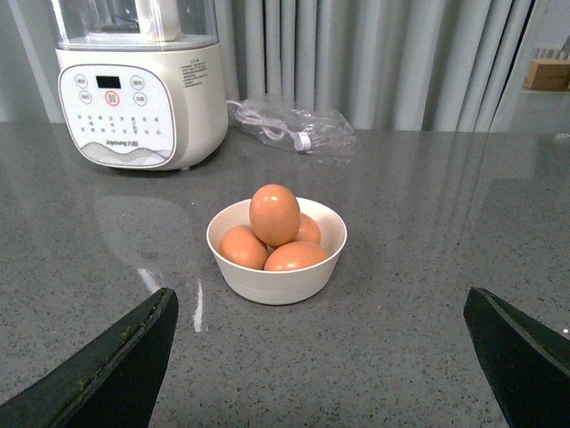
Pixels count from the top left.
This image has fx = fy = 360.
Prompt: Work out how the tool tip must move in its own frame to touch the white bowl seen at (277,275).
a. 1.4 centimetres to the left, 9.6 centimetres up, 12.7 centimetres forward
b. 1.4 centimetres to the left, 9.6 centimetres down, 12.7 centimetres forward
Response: b.

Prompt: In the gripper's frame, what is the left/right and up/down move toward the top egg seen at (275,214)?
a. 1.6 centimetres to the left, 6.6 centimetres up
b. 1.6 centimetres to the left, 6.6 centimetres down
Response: b.

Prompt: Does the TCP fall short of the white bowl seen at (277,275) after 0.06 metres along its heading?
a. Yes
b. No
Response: a.

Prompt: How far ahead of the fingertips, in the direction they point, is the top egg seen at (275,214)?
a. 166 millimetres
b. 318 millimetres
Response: a.

